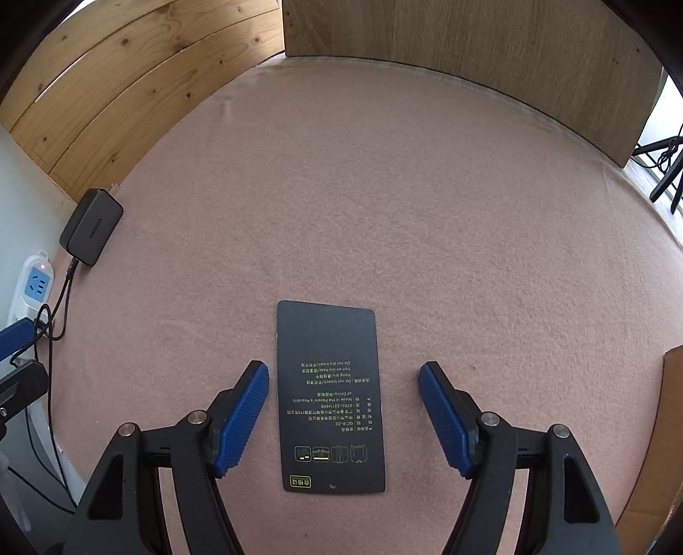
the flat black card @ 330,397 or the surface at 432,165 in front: the flat black card @ 330,397
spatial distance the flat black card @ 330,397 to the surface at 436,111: 25 centimeters
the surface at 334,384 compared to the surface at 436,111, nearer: the surface at 334,384
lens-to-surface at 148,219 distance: 18 centimeters
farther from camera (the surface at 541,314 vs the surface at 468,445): the surface at 541,314
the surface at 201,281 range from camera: 15 centimeters
